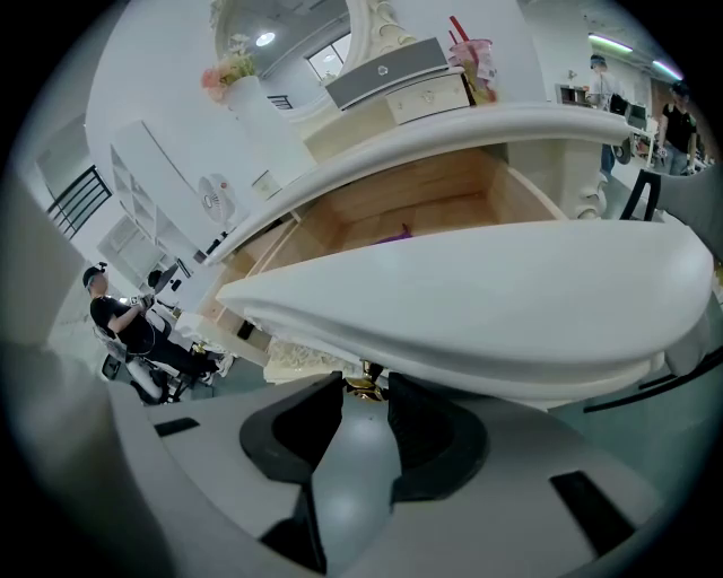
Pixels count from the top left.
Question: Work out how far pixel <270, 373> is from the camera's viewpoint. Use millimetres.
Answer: 506 mm

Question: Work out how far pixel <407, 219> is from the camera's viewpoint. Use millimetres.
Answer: 266 mm

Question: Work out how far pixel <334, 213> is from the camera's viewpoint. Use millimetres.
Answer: 337 mm

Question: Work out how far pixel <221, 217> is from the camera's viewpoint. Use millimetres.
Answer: 391 mm

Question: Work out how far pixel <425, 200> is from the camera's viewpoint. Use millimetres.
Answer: 261 mm

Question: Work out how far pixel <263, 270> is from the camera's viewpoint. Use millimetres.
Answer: 219 mm

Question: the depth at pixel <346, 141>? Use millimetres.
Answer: 391 mm

